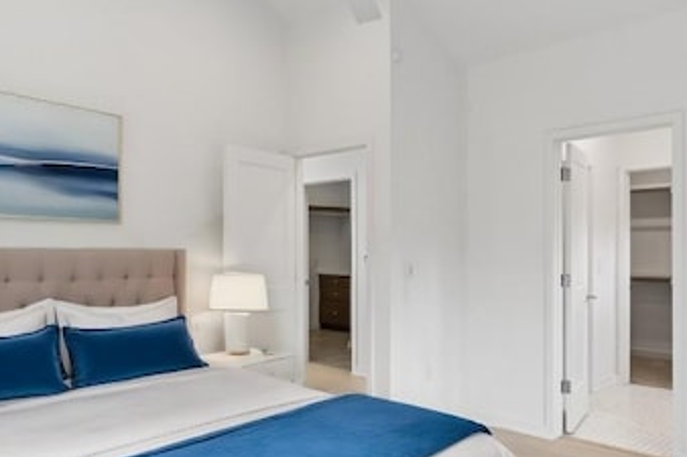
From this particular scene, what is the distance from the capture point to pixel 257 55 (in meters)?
4.75

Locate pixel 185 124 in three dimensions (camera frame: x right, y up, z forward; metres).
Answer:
(-1.13, 0.73, 4.26)

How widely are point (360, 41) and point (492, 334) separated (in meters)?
2.37

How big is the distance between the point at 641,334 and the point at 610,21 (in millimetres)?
4559

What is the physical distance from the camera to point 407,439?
2.31 m

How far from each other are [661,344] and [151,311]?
6.07 metres

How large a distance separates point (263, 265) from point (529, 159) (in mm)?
2087

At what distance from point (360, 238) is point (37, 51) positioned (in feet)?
11.4

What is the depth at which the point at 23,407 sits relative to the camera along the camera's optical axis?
2574 mm

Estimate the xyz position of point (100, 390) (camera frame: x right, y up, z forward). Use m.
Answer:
(-1.21, -0.81, 2.89)

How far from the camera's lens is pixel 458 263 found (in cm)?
473

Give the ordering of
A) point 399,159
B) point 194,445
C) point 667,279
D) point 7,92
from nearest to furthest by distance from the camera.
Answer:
point 194,445 → point 7,92 → point 399,159 → point 667,279

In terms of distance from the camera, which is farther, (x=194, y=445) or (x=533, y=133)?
(x=533, y=133)

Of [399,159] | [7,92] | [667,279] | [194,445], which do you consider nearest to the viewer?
[194,445]

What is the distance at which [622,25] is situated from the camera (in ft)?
13.2

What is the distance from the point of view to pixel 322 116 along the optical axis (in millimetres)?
4639

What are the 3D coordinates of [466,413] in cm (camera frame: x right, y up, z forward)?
(95, -146, 474)

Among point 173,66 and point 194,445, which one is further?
point 173,66

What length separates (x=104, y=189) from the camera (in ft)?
12.3

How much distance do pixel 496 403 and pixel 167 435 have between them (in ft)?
9.86

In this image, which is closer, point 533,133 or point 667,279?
point 533,133

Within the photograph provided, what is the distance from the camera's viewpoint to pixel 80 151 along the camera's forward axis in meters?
3.64

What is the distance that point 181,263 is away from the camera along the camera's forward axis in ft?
13.3
